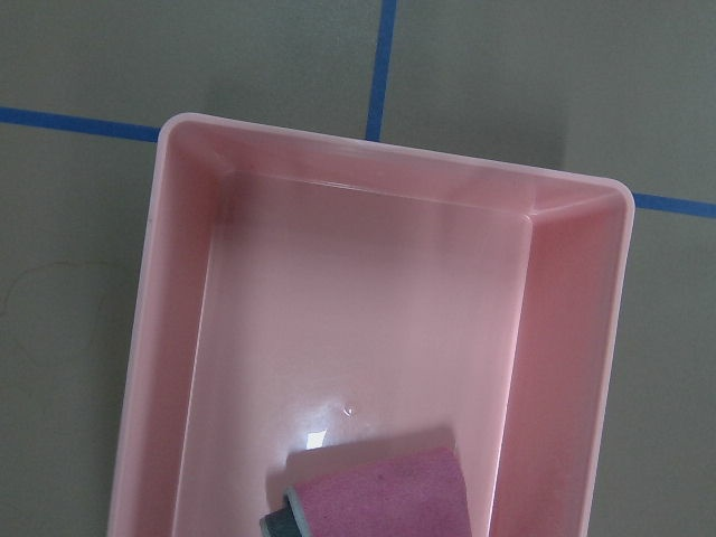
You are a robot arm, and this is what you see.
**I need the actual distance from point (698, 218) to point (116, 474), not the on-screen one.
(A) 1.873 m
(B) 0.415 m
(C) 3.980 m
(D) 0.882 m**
B

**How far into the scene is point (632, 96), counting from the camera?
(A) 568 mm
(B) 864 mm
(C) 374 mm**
C

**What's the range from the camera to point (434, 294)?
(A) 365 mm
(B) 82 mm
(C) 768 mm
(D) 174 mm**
A

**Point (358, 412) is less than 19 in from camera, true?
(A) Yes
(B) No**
A

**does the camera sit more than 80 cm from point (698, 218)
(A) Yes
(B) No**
B

